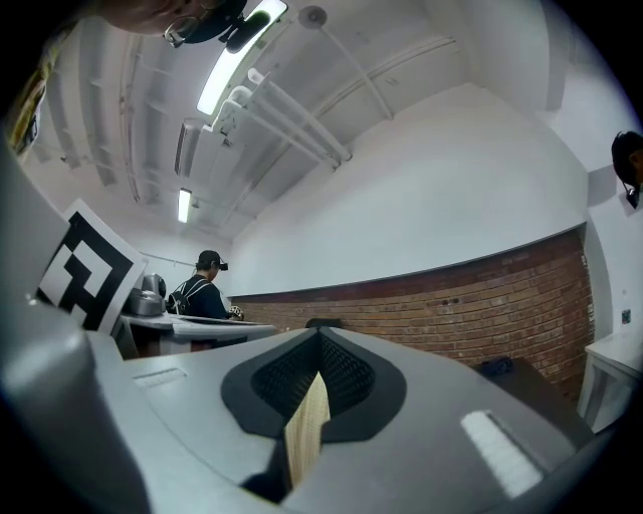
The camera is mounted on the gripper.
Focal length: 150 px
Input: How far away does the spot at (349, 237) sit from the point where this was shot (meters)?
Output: About 1.35 m from the camera.
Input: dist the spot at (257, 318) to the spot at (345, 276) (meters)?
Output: About 2.06 m, straight-line.
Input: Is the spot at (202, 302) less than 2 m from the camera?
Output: yep
